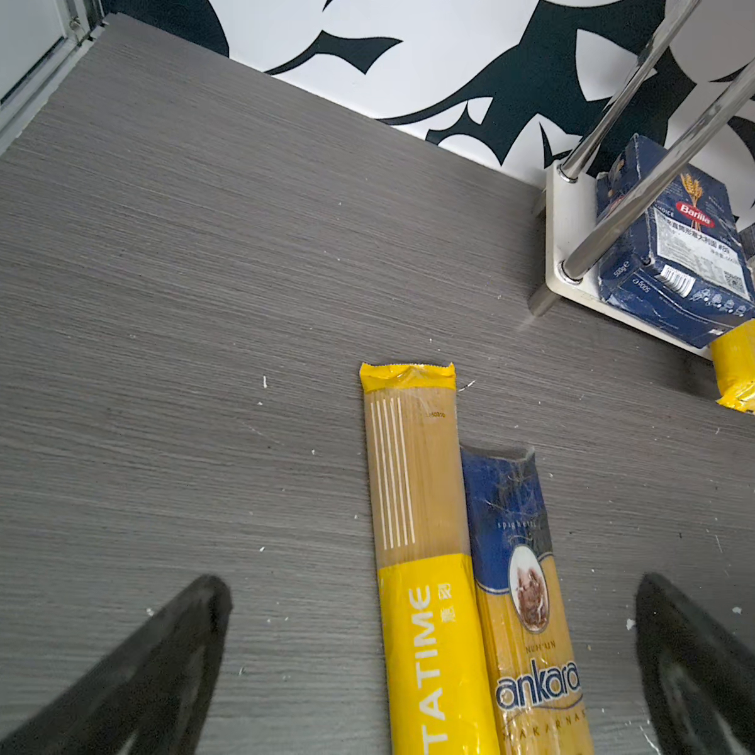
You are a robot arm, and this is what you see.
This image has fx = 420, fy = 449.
Prompt: How much more forward travel do the fingers need to be level with the yellow PASTATIME bag seen at x=428, y=589?
A. 13 centimeters B. 23 centimeters
Response: A

